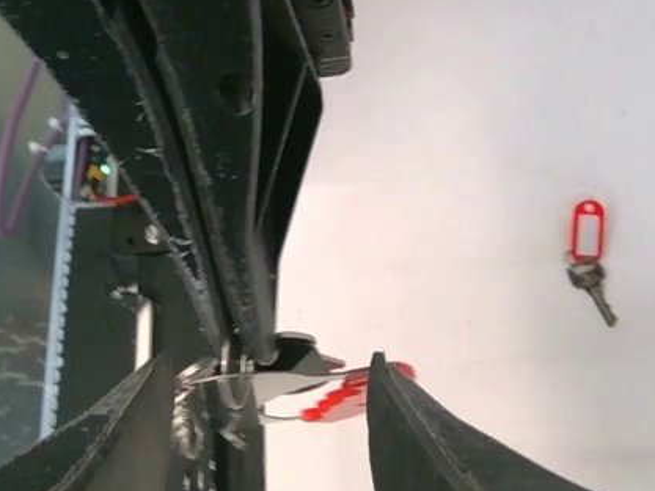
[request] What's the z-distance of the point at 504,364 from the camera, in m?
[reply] 0.488 m
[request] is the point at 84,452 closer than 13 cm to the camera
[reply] Yes
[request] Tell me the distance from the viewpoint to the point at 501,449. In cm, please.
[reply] 9.5 cm
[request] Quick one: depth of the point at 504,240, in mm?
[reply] 528 mm
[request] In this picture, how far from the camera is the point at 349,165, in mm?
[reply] 562 mm
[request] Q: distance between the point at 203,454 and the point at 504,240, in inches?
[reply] 10.8 in
